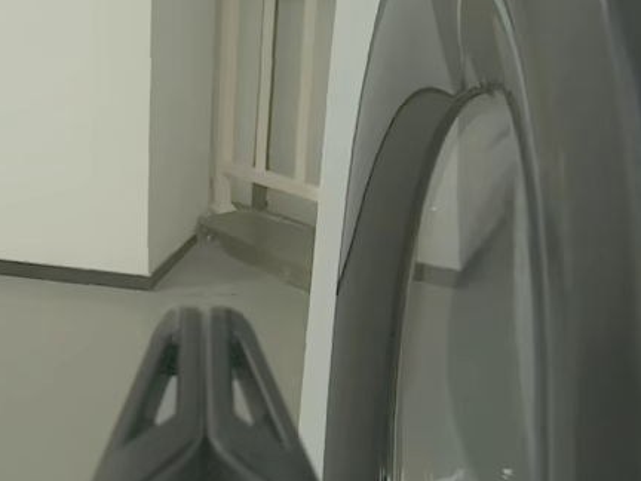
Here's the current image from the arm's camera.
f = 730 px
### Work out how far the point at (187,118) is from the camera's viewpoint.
210.0 cm

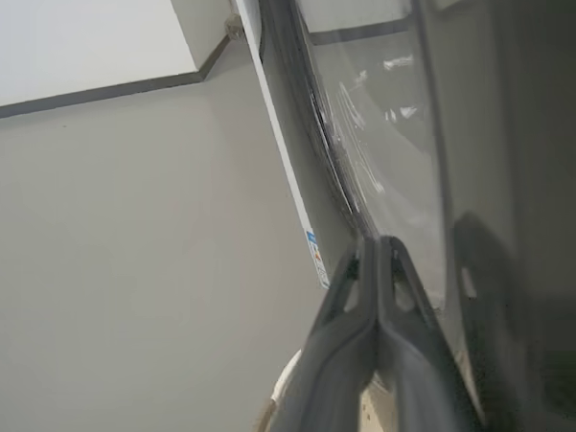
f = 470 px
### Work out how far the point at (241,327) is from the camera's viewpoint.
76.9 cm

